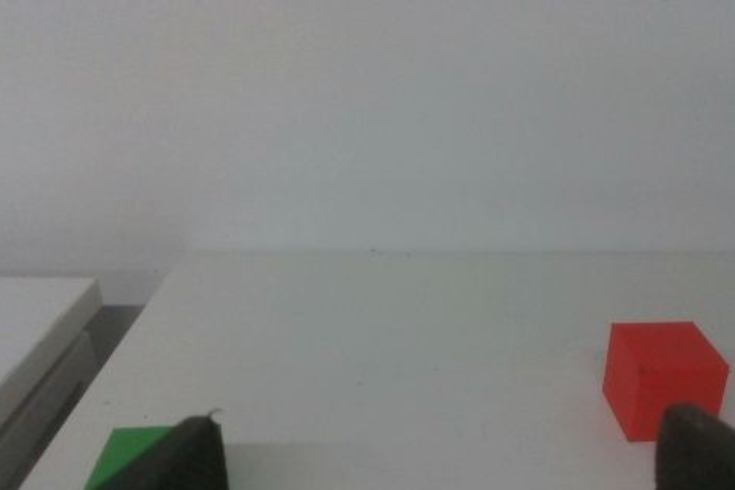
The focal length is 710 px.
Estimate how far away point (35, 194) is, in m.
0.641
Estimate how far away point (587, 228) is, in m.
0.659
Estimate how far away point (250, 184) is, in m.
0.637
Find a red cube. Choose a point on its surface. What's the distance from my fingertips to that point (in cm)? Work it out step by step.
Where the fingertips would meet: pixel (439, 465), depth ≈ 11.9 cm
Red cube: pixel (663, 379), depth ≈ 40.1 cm
Forward = object depth − fingertip depth = 40.1 − 11.9 = 28.2 cm
Right of the fingertips ≈ 13.6 cm
Down from the fingertips ≈ 2.5 cm
Total distance = √(forward² + right² + down²) = √(28.2² + 13.6² + 2.5²) = 31.4 cm
